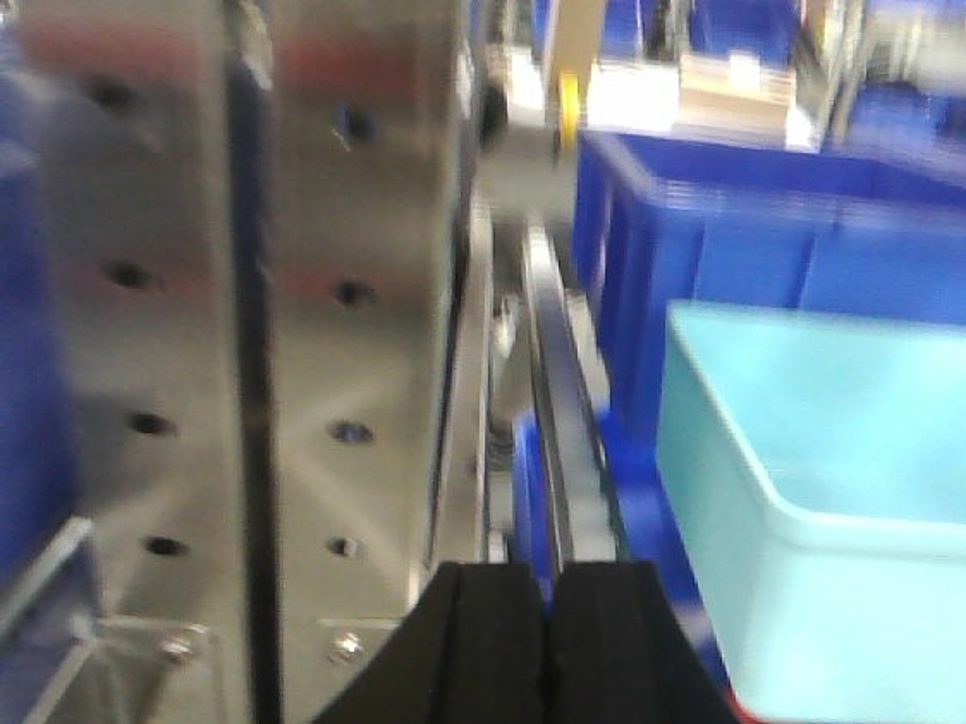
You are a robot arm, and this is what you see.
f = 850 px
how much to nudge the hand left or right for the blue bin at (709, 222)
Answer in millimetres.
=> 108 mm to the right
